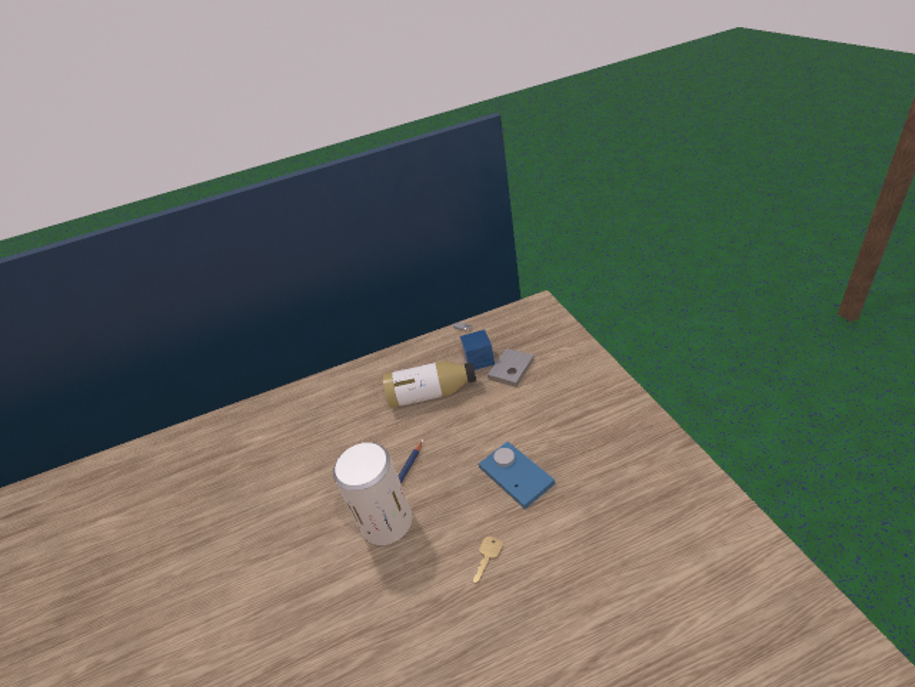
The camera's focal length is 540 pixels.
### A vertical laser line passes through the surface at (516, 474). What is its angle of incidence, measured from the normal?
0°.

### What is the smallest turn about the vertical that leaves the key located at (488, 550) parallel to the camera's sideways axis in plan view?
63°.

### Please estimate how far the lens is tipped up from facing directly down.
51°.

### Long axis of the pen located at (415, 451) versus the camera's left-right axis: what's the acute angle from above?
66°.

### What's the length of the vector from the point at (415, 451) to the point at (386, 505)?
14.4 cm.

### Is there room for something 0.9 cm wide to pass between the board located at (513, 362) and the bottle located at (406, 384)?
Yes.

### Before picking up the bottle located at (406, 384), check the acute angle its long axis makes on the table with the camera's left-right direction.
8°.

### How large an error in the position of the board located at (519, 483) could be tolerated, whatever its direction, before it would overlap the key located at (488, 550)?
5.1 cm.

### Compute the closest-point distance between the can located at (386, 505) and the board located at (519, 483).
10.5 cm.

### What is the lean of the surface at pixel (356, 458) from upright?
90°.

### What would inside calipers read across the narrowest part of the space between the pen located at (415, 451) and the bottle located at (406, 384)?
6.8 cm.

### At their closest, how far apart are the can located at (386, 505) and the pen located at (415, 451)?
1.2 cm.

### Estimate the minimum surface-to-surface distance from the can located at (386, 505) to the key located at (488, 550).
9.2 cm.

